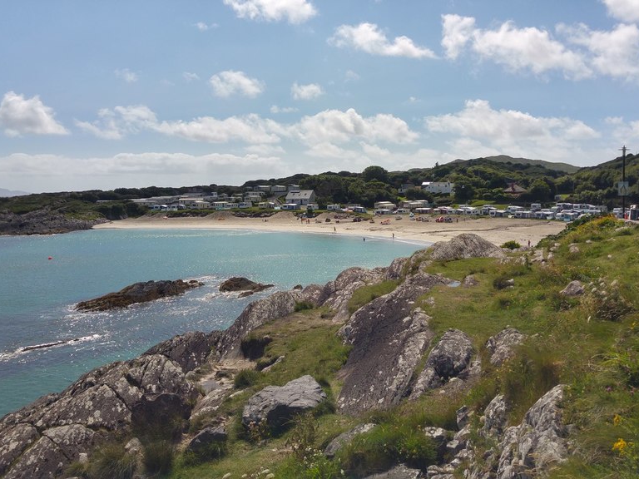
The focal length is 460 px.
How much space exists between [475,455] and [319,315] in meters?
15.3

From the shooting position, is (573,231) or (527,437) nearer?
(527,437)

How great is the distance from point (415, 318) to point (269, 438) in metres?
5.85

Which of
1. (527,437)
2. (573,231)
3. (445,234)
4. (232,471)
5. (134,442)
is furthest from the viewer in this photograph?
(445,234)

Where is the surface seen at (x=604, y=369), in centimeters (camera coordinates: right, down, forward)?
(441, 202, 680)

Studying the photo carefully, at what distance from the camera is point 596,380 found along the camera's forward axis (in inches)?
258

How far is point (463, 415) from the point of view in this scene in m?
8.62

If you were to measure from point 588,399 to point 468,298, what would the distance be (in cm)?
986

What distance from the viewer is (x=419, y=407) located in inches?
389

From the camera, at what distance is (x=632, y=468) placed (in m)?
4.88

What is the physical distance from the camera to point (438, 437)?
8391 mm

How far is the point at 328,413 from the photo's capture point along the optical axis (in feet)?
39.0

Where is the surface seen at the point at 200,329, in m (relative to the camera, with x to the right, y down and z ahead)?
(-7.58, 5.80, 30.16)

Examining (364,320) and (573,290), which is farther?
(364,320)

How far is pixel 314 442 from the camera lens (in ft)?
32.8

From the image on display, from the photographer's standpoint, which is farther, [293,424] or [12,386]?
[12,386]

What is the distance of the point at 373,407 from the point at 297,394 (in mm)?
2258

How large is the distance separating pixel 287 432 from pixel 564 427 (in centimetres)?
703

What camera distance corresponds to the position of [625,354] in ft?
22.6

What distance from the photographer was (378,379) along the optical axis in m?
12.4

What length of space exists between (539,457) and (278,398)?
7822 mm

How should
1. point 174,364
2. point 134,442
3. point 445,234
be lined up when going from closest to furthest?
point 134,442
point 174,364
point 445,234

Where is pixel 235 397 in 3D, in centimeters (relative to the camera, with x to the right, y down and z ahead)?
(-253, 478, 1417)
